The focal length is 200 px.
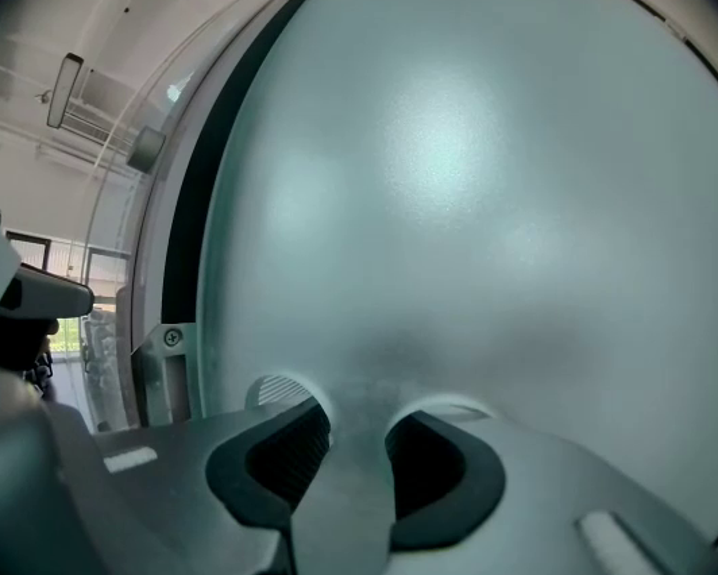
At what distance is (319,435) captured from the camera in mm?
83

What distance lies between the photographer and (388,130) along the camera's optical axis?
105 millimetres

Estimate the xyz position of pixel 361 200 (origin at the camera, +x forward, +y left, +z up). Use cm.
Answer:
(10.6, -0.1, 4.7)

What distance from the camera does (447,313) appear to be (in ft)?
0.32

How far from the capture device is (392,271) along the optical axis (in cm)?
10.1

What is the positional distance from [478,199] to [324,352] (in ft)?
0.39

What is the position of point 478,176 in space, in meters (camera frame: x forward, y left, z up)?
(0.096, -0.066, 0.063)

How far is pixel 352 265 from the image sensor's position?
0.344ft

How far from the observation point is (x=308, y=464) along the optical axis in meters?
0.07

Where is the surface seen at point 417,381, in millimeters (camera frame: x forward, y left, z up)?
(97, -30, -48)

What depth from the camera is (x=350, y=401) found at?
0.10 m

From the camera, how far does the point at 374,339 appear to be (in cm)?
10.1

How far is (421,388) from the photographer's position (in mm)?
96

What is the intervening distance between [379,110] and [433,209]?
7.9 centimetres

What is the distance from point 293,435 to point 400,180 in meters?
0.13

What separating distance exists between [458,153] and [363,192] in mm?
60

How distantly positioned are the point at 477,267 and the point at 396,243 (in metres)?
0.04

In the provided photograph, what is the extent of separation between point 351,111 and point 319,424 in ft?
0.60
